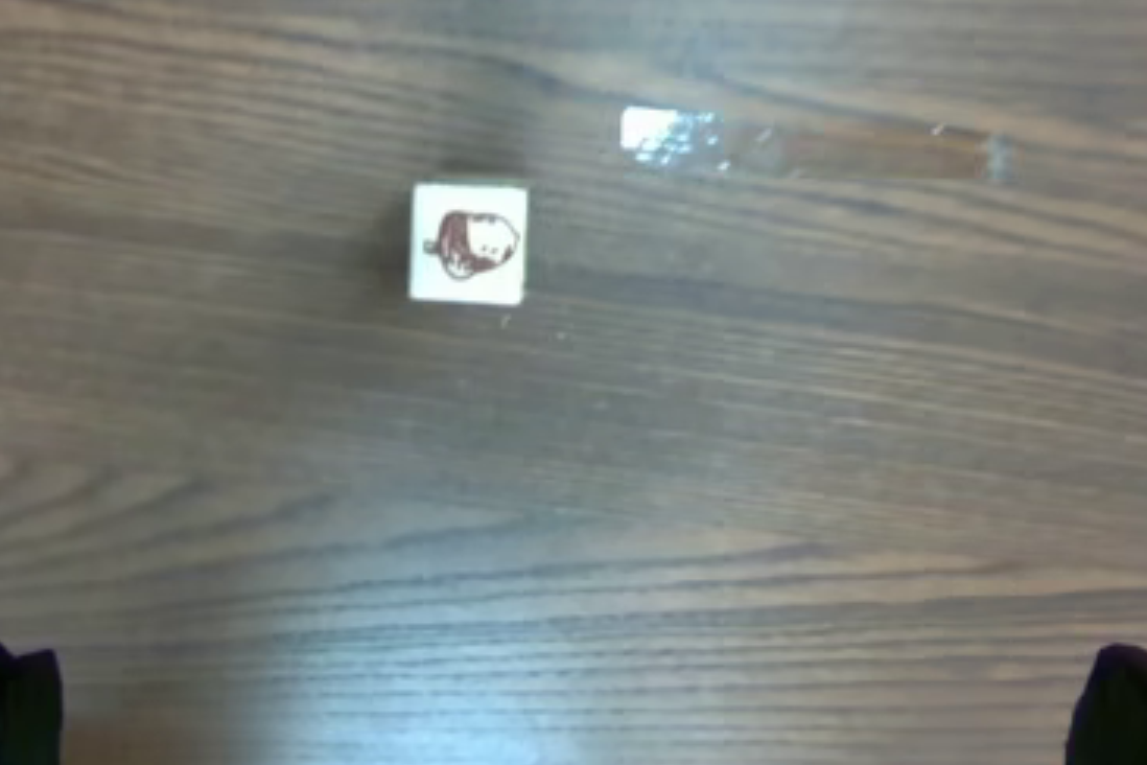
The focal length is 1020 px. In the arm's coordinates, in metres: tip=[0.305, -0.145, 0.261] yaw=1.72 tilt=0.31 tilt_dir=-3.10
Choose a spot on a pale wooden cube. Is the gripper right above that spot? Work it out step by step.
Pale wooden cube: pixel (471, 214)
Where the gripper would land: (499, 324)
Error right in the image ~ -0.008 m
Error up in the image ~ 0.041 m
Image right, in the arm's axes = (cos(yaw), sin(yaw)) = (cos(1.72), sin(1.72)) = (-0.149, 0.989)
Image up, in the arm's axes = (-sin(yaw), cos(yaw)) = (-0.989, -0.149)
Move = error right * image right + error up * image up = -0.008 * (-0.149, 0.989) + 0.041 * (-0.989, -0.149) = (-0.039, -0.014) m
Target = tip + move = (0.305, -0.145) + (-0.039, -0.014) = (0.266, -0.159) m
Length of the move = sqrt((-0.039)**2 + (-0.014)**2) = 0.041 m
Lined up (within 0.02 m)? 0.041 >= 0.02, so no
